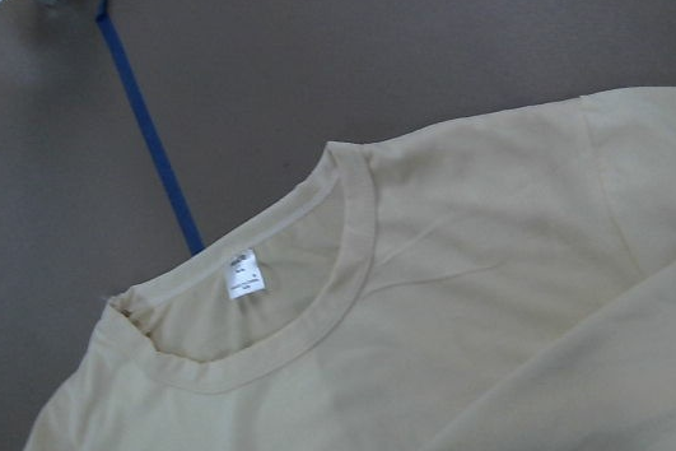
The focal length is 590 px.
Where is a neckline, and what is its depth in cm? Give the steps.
Pixel: (343, 162)
Opposite edges: (223, 236), (305, 351)
Apparent span = sqrt((305 - 223)^2 + (351 - 236)^2) = 141 px
Physical span ≈ 9.2 cm
Depth = focal length * physical span / apparent span = 590 * 9.2 / 141 = 38.5 cm
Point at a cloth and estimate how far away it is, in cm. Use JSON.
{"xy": [490, 331], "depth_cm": 31.0}
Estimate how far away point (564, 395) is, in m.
0.246
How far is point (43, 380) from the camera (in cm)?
42.3
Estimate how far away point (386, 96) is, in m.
0.351
